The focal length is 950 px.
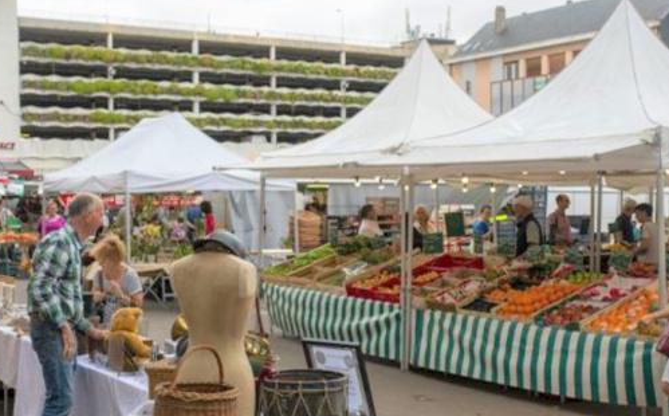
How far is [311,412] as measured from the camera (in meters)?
3.80

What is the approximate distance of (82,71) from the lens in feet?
258

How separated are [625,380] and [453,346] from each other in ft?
6.37

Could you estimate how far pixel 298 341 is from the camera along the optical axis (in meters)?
11.6

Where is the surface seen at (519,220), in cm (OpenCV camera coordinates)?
(223, 15, 1146)

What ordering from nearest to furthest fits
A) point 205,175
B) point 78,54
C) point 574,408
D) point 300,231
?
1. point 574,408
2. point 205,175
3. point 300,231
4. point 78,54

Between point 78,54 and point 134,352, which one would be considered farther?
point 78,54

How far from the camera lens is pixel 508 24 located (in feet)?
187

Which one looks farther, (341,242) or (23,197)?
(23,197)

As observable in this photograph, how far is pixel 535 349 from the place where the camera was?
8.09 metres

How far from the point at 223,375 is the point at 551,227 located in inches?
432

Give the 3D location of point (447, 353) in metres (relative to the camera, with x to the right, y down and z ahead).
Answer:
(1.07, 1.38, 9.00)

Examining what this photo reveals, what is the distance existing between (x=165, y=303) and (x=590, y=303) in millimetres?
8629

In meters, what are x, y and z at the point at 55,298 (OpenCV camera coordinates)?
(-1.51, 0.49, 5.15)

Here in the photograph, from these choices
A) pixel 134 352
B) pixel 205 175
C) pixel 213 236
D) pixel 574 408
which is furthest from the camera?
pixel 205 175

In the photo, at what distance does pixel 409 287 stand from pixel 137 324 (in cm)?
455

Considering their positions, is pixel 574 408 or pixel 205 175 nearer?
pixel 574 408

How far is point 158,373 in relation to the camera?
13.9 feet

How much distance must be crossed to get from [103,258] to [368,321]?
12.8 feet

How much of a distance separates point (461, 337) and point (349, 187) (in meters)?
22.5

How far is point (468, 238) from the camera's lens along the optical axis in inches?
790

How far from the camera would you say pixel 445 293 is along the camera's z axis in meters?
9.36

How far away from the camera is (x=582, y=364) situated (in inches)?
302
